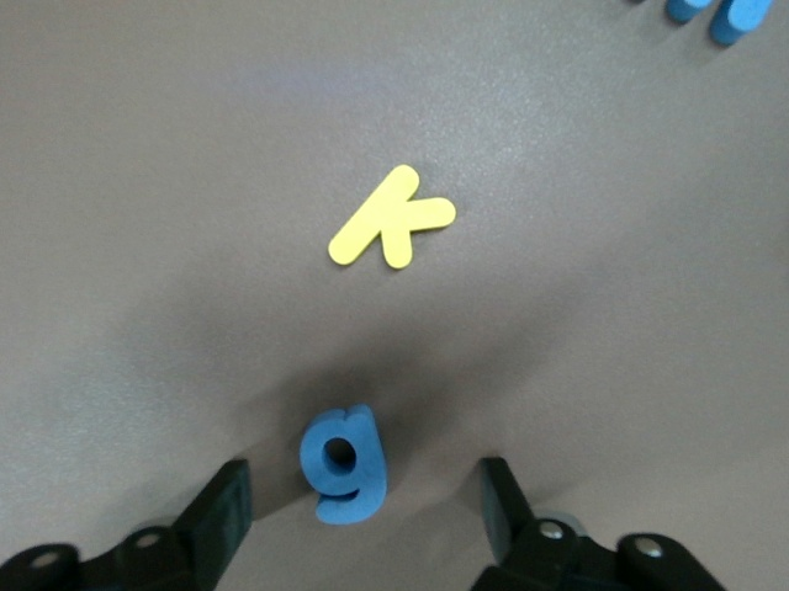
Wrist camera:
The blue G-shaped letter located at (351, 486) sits 0.024 metres from the gripper's fingertips.
